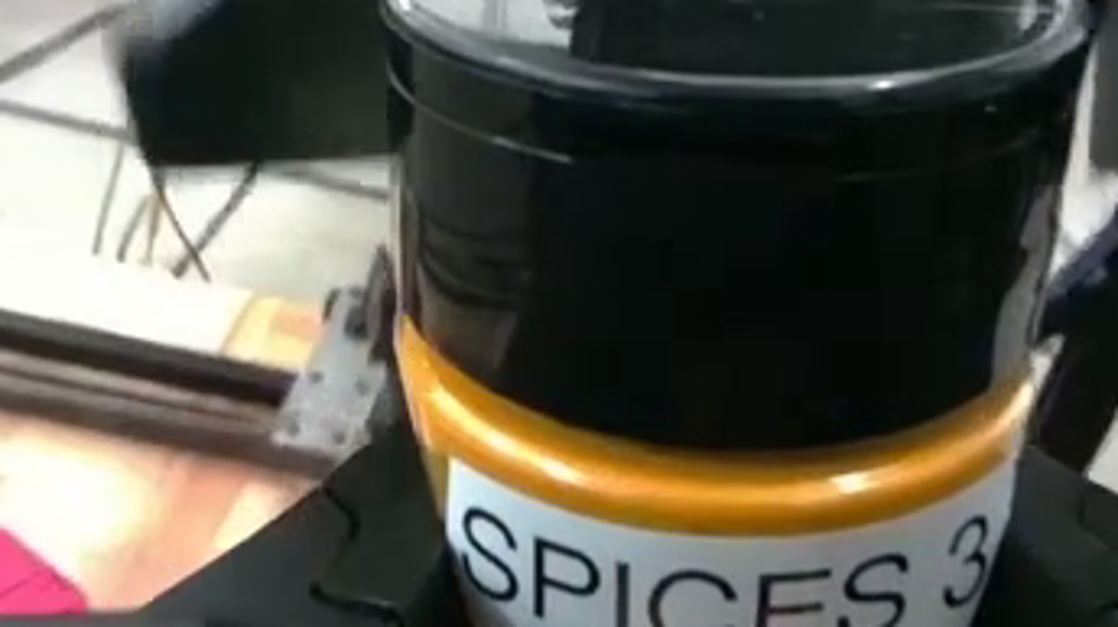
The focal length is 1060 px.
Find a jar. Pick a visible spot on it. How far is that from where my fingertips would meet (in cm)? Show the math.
Where the fingertips would meet: at (675, 391), depth ≈ 11.0 cm
Jar: at (732, 112), depth ≈ 4.8 cm
Ahead = object depth − fingertip depth = 4.8 − 11.0 = -6.2 cm
Right of the fingertips ≈ -0.3 cm
Down from the fingertips ≈ -2.3 cm
Total distance = √(ahead² + right² + down²) = √((-6.2)² + (-0.3)² + (-2.3)²) = 6.6 cm
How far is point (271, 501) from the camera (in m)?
0.59
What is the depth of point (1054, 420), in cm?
59.8
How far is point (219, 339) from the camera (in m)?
0.71
